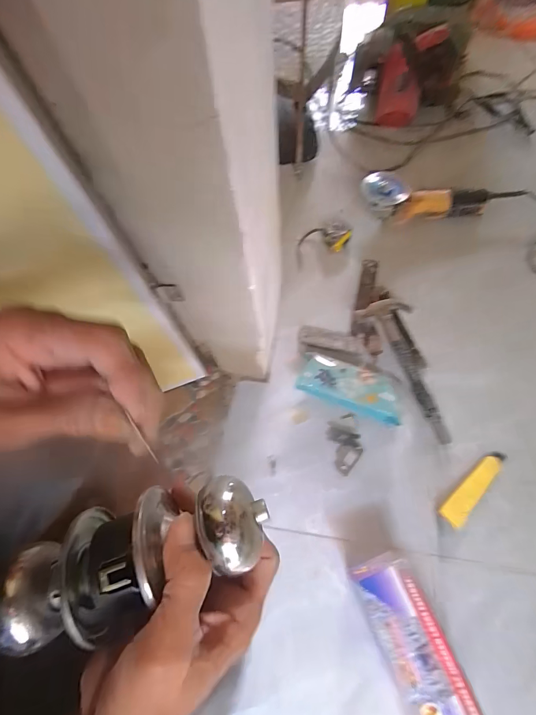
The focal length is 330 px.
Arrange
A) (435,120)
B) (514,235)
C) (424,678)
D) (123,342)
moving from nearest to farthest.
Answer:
(123,342) < (424,678) < (514,235) < (435,120)

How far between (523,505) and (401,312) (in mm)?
383

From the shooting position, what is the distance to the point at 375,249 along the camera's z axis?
76.4 cm

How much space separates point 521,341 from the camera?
656 mm

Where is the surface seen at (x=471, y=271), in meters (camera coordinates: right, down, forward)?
(0.450, -0.191, 0.733)

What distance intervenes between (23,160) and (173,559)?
0.256 meters

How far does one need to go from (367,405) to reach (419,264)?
0.385 metres

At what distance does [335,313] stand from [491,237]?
41.3cm

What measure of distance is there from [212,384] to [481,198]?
73.9 centimetres

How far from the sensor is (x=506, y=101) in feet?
3.130

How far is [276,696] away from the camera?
47.0cm

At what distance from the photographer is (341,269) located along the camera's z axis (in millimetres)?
769

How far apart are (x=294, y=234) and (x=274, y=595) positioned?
0.718 metres

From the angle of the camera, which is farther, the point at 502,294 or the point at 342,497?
the point at 502,294

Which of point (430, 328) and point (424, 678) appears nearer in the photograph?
point (424, 678)

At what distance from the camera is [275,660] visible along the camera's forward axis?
0.487 metres

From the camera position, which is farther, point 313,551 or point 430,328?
point 430,328

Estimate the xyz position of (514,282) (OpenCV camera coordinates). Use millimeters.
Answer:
(528, -160, 709)

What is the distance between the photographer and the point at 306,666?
48.2 centimetres

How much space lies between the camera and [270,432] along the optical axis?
0.610 m

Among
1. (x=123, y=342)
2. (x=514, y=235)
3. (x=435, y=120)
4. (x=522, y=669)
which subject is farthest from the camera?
(x=435, y=120)

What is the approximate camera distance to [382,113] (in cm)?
90.4

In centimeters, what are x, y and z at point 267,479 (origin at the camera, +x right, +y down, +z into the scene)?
(0.0, 20.7, 56.5)
